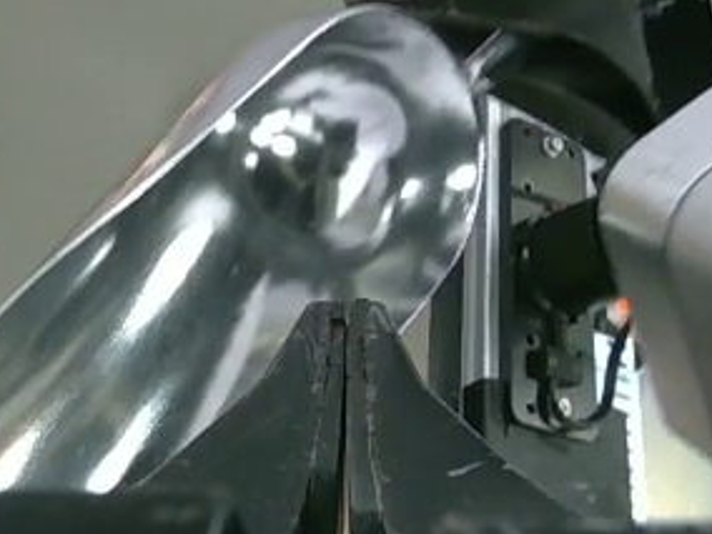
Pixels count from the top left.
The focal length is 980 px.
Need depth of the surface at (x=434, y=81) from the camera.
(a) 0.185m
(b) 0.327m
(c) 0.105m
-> (a)
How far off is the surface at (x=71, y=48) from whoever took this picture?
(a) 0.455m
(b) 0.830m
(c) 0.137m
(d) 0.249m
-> (a)
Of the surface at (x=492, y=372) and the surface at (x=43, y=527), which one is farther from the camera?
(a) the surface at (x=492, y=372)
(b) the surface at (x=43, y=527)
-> (a)
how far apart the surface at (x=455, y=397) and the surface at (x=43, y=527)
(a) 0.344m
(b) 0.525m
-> (b)
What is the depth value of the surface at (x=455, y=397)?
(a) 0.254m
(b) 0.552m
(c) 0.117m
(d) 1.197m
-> (b)
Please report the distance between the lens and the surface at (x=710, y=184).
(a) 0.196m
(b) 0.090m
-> (b)
